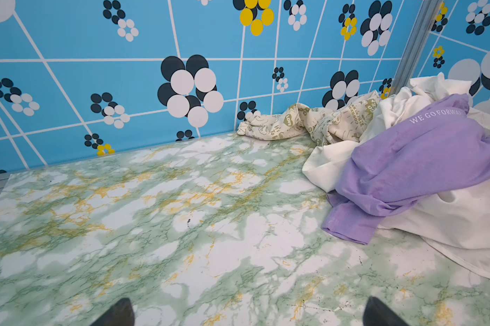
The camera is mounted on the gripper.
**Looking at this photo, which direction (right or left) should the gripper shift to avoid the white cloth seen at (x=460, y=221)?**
left

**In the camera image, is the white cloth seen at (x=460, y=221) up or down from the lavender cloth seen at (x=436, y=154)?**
down

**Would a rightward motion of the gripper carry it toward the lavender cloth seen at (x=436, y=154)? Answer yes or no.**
Yes.

